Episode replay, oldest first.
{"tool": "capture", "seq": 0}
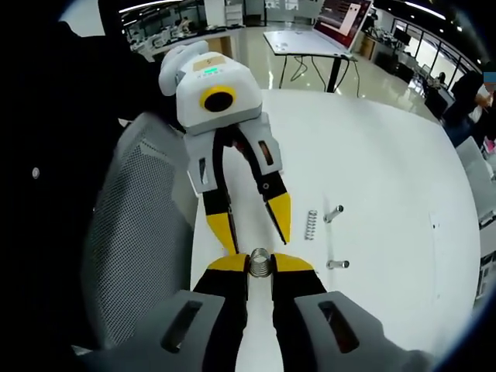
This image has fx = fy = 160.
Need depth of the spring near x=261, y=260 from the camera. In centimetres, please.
Around 11.7 cm.

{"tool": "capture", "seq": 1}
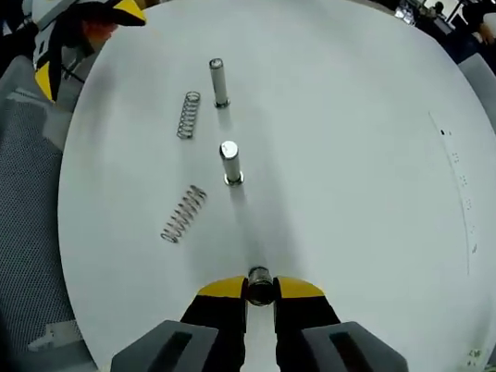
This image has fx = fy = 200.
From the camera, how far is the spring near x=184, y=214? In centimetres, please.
Around 15.8 cm.

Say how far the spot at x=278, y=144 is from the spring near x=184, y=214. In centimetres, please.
Around 10.4 cm.

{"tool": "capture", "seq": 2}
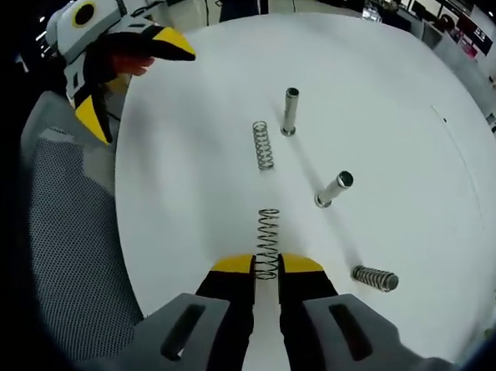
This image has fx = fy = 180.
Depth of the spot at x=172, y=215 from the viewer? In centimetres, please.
Around 17.2 cm.

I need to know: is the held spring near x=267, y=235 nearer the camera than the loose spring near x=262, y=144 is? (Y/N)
Y.

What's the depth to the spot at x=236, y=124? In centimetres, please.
Around 20.0 cm.

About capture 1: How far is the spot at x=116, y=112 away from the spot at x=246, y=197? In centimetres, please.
Around 19.5 cm.

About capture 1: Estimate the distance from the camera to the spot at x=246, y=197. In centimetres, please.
Around 16.3 cm.

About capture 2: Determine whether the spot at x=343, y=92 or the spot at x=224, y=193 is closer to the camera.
The spot at x=224, y=193.

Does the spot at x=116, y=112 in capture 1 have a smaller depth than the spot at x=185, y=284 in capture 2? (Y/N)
N.

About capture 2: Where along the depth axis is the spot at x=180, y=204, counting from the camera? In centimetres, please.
Around 17.5 cm.

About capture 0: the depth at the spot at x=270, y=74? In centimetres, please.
Around 196.0 cm.

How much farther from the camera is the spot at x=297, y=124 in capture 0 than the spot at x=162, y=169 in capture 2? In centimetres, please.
19.3 cm.

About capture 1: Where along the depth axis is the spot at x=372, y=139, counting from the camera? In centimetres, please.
Around 18.3 cm.

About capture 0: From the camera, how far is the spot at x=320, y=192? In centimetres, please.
Around 29.5 cm.

